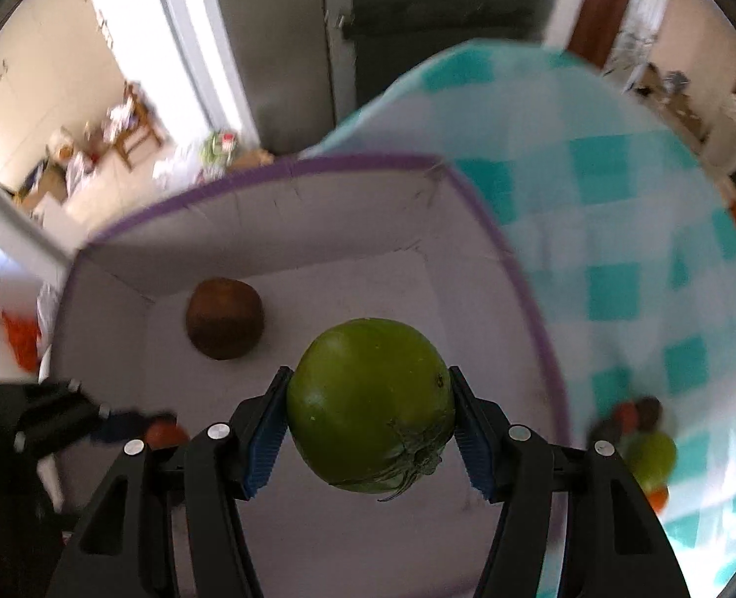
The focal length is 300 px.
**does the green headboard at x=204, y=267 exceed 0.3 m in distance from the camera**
I can't answer that: there isn't a green headboard in the photo.

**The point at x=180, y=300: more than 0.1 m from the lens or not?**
yes

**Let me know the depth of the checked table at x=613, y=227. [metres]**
About 0.185 m from the camera.

